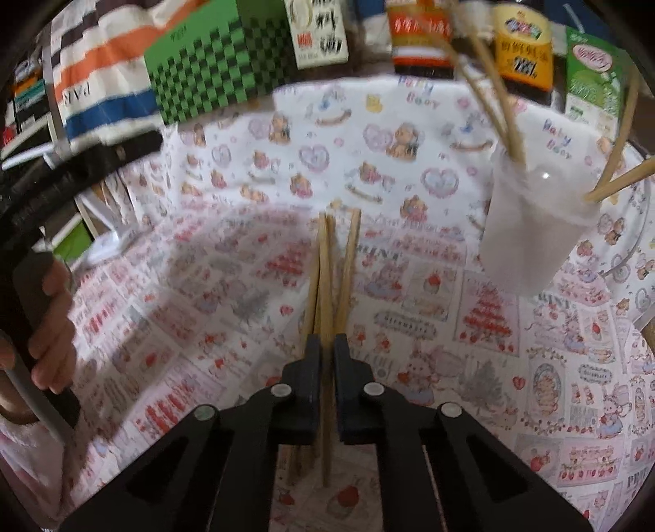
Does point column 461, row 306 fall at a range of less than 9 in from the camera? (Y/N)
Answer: Y.
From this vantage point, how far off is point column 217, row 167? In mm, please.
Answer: 297
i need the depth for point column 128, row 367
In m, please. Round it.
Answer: 0.15
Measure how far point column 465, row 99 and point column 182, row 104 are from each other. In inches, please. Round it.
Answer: 12
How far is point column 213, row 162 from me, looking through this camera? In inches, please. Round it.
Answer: 11
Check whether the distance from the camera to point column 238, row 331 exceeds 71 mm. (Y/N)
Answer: Y.
